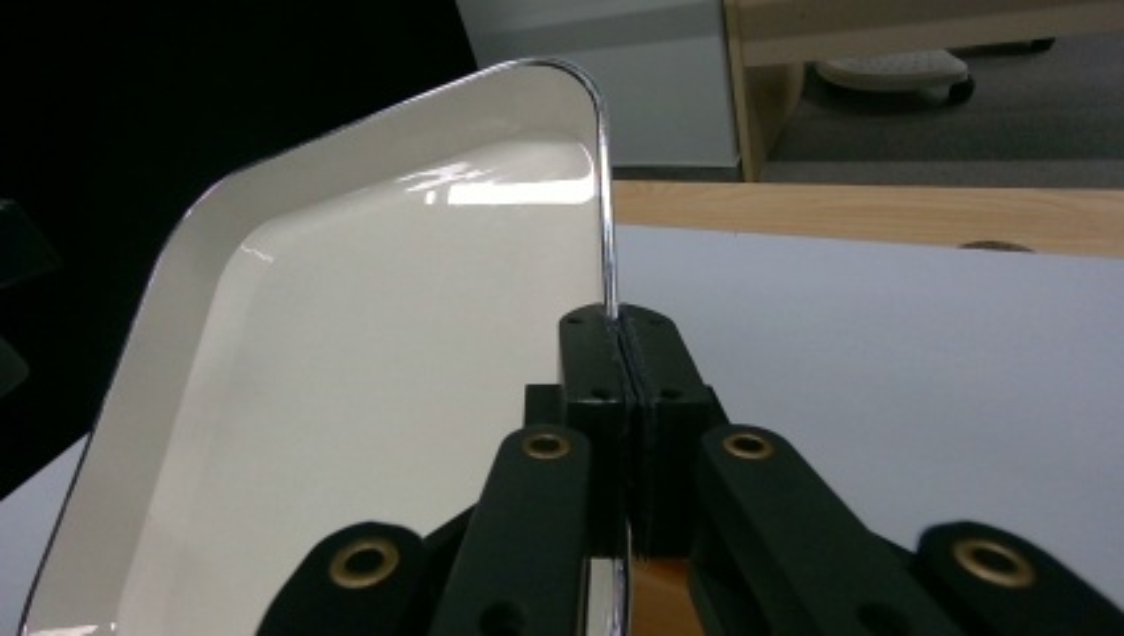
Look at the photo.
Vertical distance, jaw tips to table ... 15.9 cm
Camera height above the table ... 23.6 cm
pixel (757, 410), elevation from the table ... 0.0 cm
